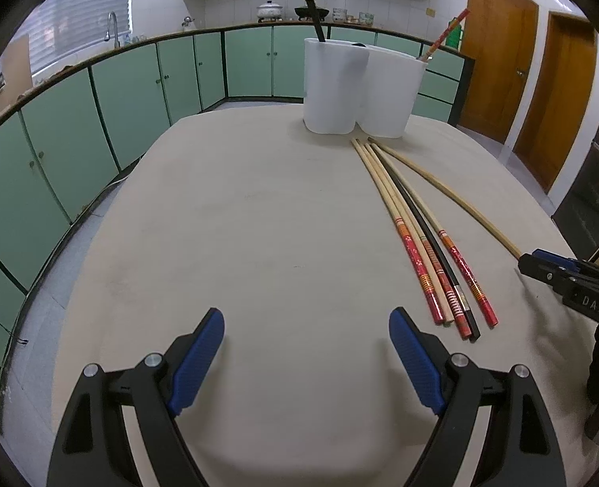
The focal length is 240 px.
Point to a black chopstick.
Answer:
(315,17)

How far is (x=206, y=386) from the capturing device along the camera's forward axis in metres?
0.107

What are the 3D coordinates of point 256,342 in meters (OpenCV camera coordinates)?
(-0.024, 0.055, 0.125)

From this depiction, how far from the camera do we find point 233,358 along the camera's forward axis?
0.118 m

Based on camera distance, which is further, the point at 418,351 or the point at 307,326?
the point at 307,326

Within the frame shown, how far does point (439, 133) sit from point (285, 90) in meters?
1.936

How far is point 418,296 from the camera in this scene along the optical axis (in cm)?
14.4

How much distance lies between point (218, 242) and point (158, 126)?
1.559 metres

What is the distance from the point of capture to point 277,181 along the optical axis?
220 millimetres

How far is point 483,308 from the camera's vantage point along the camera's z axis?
5.27 inches

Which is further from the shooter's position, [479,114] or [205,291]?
[479,114]

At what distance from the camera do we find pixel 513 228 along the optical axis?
0.638 feet

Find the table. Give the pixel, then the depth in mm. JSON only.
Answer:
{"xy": [246, 226], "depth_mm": 183}

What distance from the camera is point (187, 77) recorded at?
132.9 cm

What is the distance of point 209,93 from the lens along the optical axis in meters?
1.684

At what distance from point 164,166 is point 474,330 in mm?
336

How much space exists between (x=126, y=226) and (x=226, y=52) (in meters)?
2.283

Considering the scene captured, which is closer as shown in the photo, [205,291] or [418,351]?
[418,351]

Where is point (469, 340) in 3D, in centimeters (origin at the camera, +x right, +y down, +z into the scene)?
(11.1, 6.3, 12.1)
